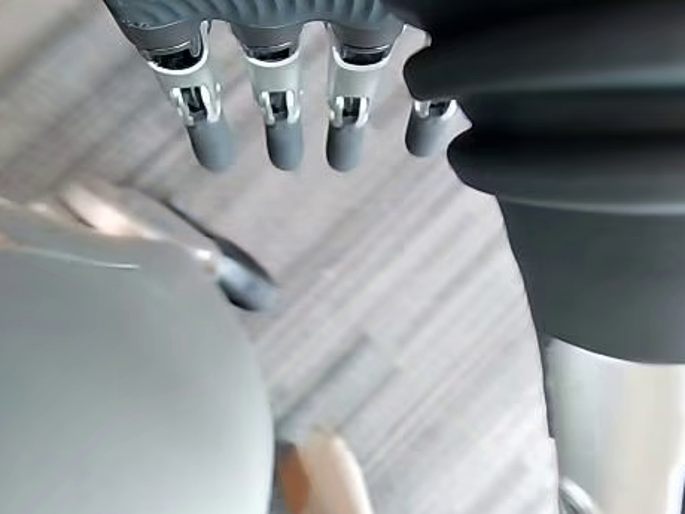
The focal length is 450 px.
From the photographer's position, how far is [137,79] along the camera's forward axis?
0.527m

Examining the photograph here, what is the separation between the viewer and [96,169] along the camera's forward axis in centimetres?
52.7

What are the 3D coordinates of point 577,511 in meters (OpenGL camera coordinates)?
(0.045, -0.049, -0.090)

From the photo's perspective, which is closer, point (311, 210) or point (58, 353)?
point (58, 353)

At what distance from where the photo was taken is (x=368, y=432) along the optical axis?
62.4 centimetres

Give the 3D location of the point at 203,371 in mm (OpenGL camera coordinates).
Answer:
(-57, -46, -180)

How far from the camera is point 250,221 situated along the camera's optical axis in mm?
572

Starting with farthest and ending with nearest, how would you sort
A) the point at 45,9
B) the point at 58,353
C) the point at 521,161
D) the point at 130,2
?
1. the point at 45,9
2. the point at 58,353
3. the point at 130,2
4. the point at 521,161

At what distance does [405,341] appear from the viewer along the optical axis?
0.624 meters

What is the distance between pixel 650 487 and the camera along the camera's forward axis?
0.259ft

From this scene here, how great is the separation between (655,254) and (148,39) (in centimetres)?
11.2

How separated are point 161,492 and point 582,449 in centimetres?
11.7

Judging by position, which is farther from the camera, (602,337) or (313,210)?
(313,210)

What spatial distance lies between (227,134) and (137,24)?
0.213 feet

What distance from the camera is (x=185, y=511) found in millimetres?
140

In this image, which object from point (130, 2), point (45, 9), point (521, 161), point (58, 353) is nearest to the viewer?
point (521, 161)

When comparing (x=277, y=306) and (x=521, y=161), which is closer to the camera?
(x=521, y=161)

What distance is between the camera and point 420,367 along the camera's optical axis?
63.1cm

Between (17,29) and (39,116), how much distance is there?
0.323 ft

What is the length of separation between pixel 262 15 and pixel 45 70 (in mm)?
554

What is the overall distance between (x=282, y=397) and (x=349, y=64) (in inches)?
20.54

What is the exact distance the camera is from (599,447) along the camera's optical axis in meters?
0.081

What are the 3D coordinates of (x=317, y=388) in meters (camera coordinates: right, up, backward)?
(-0.034, -0.176, -0.605)
